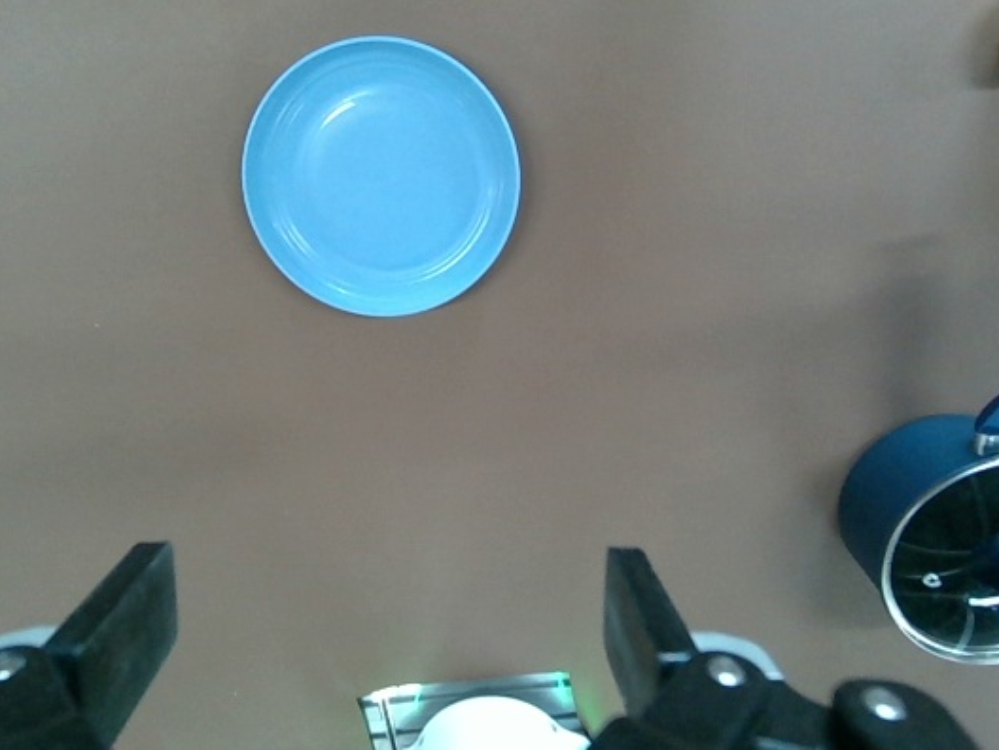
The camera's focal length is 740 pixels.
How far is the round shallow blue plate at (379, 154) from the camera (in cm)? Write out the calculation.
Real span: about 19.9 cm
Opposite edges: (381, 38), (381, 315)
Span in pixels = 315 - 38 = 277 px
Depth = focal length * real span / span in pixels = 740 * 19.9 / 277 = 53.2 cm
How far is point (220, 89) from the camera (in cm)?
53.4
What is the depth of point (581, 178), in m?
0.540
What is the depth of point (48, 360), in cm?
59.9
